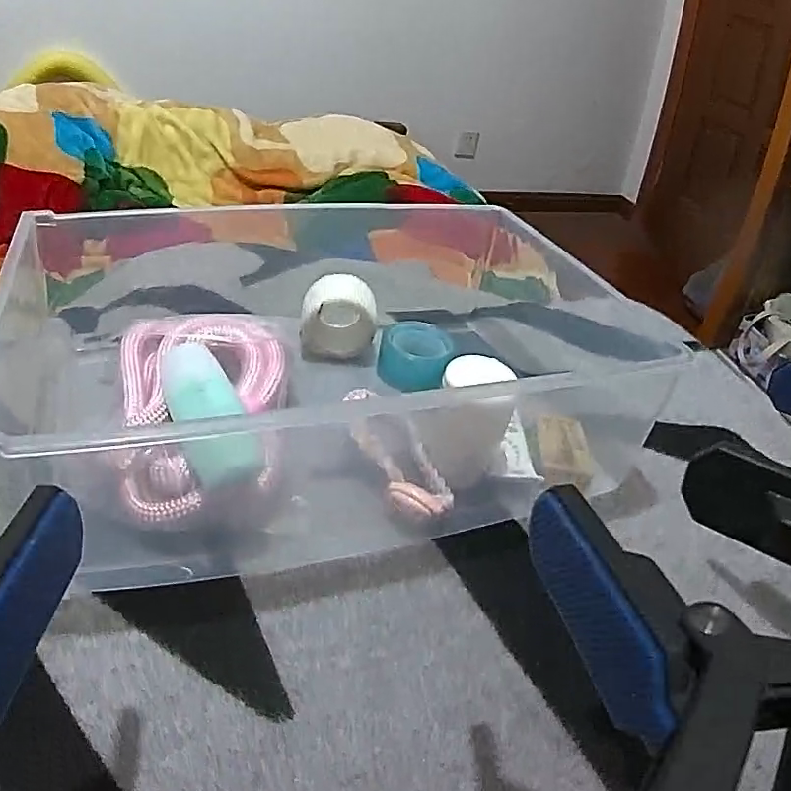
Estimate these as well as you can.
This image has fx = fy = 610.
> camera to the white tape roll seen at 336,311 distance pls
(Unit: cm) Digits only.
29
> Width of the white tape roll seen at 336,311 please. (Unit: cm) Digits only.
4
